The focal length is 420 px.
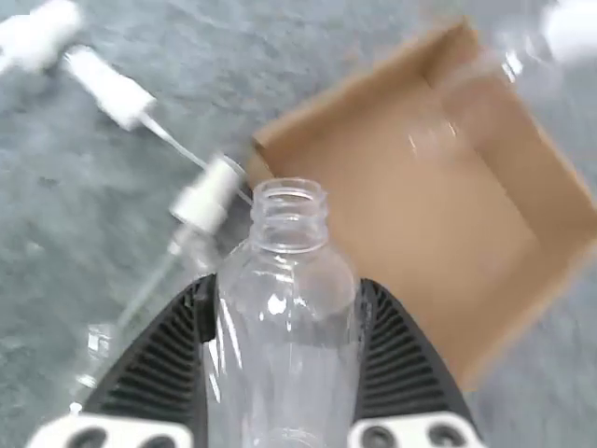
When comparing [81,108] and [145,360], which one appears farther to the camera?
[81,108]

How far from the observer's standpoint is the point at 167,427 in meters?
0.077

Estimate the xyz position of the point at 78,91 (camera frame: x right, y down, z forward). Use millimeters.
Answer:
(-126, -74, 234)

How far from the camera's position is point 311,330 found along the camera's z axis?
0.394 ft

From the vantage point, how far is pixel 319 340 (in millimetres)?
121

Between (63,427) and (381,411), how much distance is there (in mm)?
58

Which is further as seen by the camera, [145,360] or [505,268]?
[505,268]

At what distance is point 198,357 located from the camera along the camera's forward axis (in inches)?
3.82

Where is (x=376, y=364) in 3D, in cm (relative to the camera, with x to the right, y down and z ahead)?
(1.6, 3.2, 9.6)

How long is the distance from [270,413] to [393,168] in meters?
0.198

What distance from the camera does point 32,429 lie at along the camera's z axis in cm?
20.0

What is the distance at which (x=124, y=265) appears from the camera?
225mm

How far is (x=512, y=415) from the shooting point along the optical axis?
0.852 feet

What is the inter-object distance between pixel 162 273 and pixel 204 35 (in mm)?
146

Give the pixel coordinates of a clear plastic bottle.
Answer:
[284,318]

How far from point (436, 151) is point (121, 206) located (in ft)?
0.677

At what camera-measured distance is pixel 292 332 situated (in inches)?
4.69

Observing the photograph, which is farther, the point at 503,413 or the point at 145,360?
the point at 503,413
